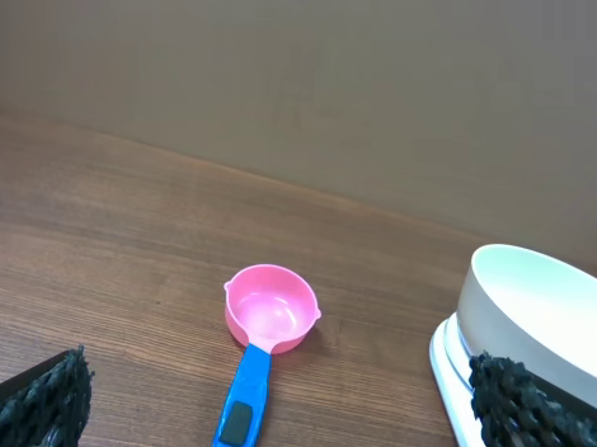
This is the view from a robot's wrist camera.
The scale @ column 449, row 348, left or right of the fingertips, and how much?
13.2 centimeters to the right
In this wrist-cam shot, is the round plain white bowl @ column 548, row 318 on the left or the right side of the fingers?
right
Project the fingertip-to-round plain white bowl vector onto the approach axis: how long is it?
approx. 23.7 centimeters
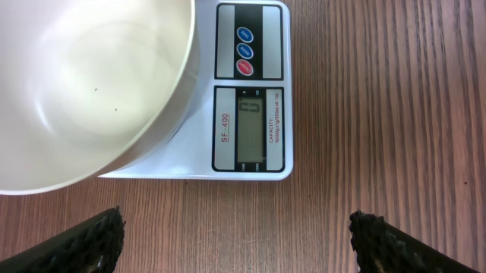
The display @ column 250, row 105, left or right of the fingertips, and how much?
0.6 centimeters to the right
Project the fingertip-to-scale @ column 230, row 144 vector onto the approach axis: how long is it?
approx. 9.9 centimeters
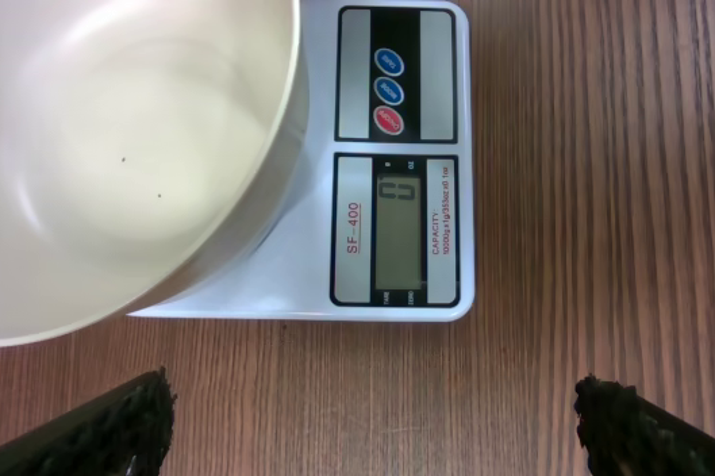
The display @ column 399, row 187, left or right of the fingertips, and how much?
0.6 centimeters to the right
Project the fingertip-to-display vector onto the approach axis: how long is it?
approx. 11.6 centimeters
